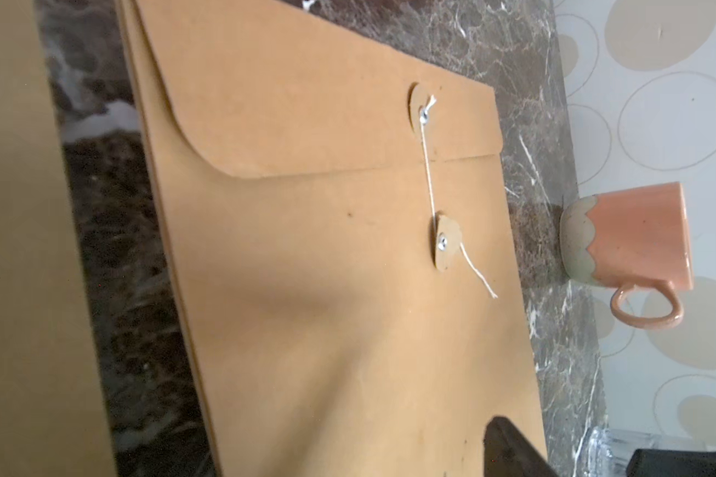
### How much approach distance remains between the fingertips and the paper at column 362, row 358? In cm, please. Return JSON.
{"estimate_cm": 2.9}

